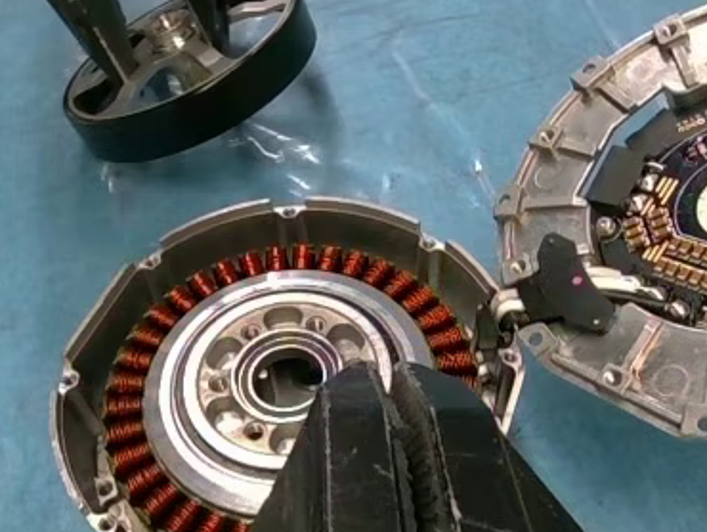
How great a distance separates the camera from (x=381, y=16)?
0.286 metres

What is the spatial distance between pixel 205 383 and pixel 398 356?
40mm

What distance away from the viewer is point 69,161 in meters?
0.238

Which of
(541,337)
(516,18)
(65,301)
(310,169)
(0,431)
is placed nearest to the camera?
(541,337)

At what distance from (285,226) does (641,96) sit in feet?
0.264

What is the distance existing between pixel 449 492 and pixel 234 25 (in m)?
0.196

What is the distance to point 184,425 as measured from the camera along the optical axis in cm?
14.8

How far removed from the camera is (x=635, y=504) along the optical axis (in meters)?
0.156

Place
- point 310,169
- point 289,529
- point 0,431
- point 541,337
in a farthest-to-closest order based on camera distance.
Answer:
point 310,169 → point 0,431 → point 541,337 → point 289,529

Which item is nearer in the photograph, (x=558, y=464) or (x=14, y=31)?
(x=558, y=464)

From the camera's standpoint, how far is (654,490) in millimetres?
158

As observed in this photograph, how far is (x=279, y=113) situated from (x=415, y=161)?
0.164ft

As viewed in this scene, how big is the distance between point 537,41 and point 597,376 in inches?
6.54

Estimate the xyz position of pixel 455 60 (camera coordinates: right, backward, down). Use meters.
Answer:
(0.034, -0.266, -0.069)

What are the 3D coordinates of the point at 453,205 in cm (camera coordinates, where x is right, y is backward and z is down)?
(2.8, -21.7, -1.6)

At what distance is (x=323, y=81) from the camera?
0.261 meters

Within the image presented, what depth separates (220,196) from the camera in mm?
224

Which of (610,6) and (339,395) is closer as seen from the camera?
(339,395)

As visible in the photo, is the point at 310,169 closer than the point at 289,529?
No

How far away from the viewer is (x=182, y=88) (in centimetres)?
22.4

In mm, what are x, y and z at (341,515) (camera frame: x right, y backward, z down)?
(-1, -65, 22)

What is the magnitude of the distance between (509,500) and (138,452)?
0.316 feet

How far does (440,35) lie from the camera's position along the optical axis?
276 mm
